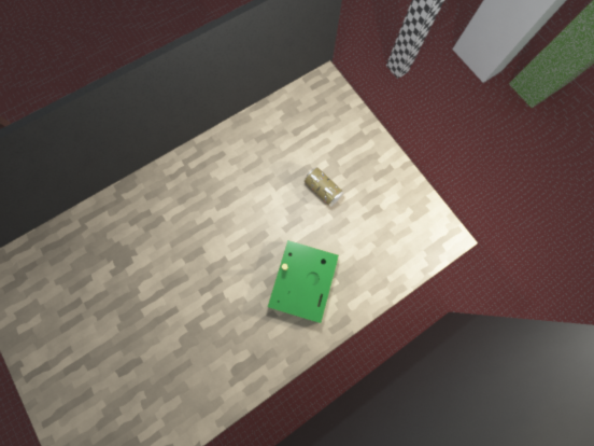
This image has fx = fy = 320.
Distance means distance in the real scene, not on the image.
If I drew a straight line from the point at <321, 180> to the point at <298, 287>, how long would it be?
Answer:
0.335 meters.
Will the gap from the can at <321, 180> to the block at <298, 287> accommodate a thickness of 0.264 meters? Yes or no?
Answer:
No.
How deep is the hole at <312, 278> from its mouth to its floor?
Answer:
0.007 meters.
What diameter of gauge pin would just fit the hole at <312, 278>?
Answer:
0.040 meters.
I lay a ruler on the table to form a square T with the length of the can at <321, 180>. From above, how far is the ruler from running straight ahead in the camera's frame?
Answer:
46°.
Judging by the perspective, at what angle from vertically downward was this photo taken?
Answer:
13°.
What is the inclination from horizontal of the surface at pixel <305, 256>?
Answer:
0°.
